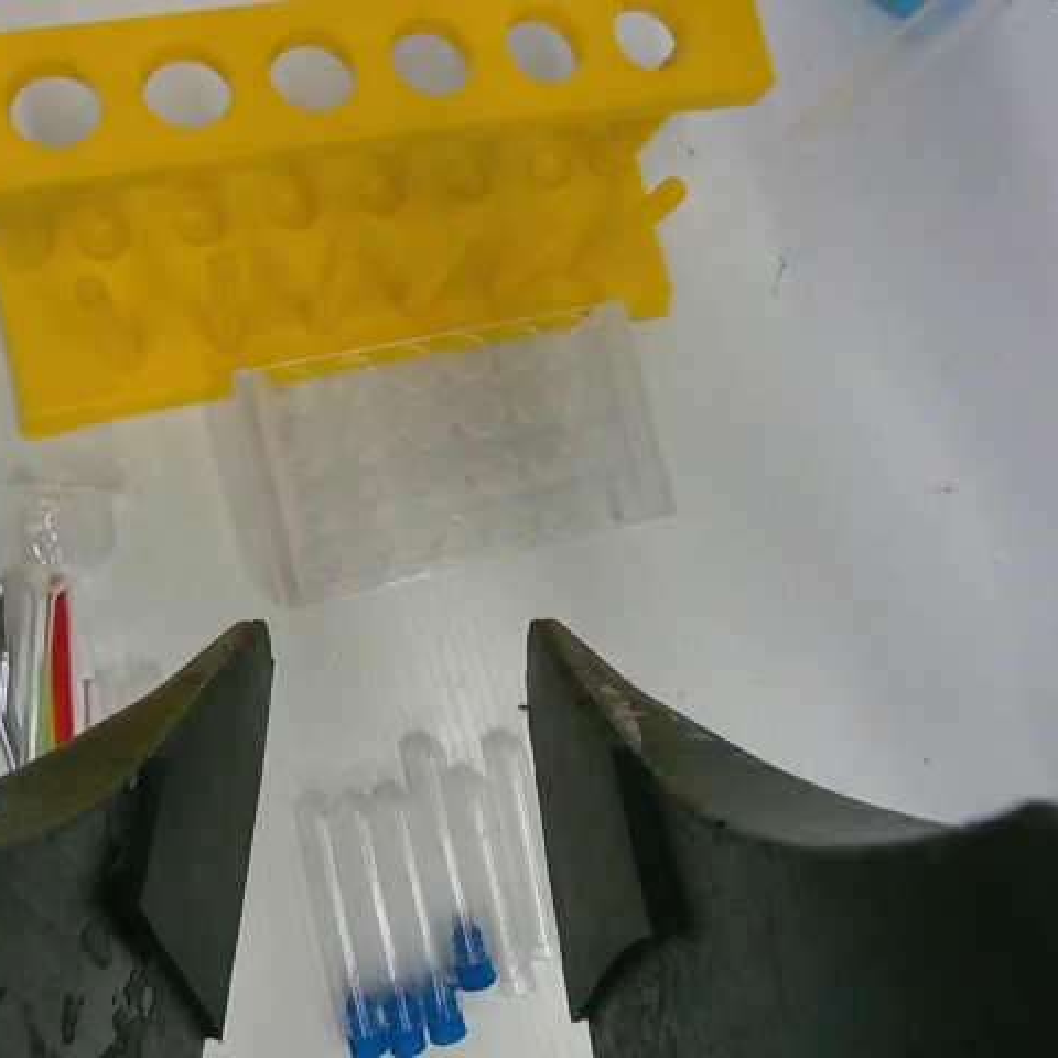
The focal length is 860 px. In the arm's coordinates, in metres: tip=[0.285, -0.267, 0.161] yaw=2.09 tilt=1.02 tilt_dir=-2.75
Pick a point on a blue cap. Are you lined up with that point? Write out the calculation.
Blue cap: at (446, 1023)
Where the gripper would land if lowered vertically: (311, 637)
Gap right in the picture: about 0.045 m
Gap up in the picture: about -0.127 m
Picture right, in the arm's axes = (cos(yaw), sin(yaw)) = (cos(2.09), sin(2.09)) = (-0.496, 0.868)
Picture up, in the arm's axes = (-sin(yaw), cos(yaw)) = (-0.868, -0.496)
Move = gap right * picture right + gap up * picture up = 0.045 * (-0.496, 0.868) + (-0.127) * (-0.868, -0.496) = (0.088, 0.102) m
Target = tip + move = (0.285, -0.267) + (0.088, 0.102) = (0.373, -0.165) m
Length of the move = sqrt(0.088^2 + 0.102^2) = 0.135 m
Lined up (within 0.02 m)? 0.135 >= 0.02, so no
